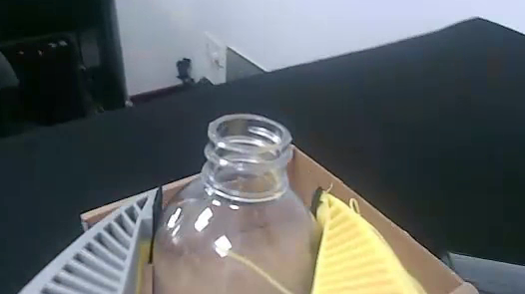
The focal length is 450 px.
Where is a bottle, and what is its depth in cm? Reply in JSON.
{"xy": [237, 235], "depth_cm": 10.7}
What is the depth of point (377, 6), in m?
0.889
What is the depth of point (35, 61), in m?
1.609
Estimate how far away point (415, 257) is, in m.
0.245
